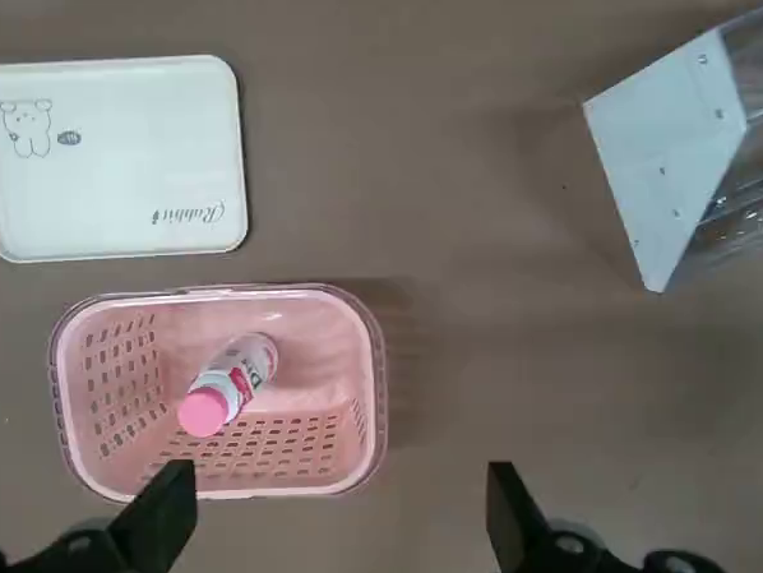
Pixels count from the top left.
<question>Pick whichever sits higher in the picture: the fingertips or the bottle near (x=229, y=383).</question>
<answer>the bottle near (x=229, y=383)</answer>
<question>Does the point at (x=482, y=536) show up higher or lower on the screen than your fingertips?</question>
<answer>lower</answer>
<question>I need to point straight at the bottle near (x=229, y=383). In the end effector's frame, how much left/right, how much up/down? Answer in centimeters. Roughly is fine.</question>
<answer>left 12 / down 5</answer>
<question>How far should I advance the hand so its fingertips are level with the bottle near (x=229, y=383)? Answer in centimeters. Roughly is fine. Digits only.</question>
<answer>28</answer>
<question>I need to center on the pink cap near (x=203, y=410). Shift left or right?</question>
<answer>left</answer>
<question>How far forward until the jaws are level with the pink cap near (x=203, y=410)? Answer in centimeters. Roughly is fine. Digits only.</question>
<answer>25</answer>
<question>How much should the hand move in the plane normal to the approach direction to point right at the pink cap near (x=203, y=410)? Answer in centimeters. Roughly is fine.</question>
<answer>left 14 / down 7</answer>
